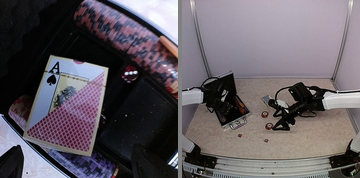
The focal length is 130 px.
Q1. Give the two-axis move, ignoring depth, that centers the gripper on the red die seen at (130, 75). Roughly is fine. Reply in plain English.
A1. Needs 6cm to the right and 4cm up to point at the red die seen at (130, 75).

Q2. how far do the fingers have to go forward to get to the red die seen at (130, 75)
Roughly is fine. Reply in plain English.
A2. Around 6cm to go.

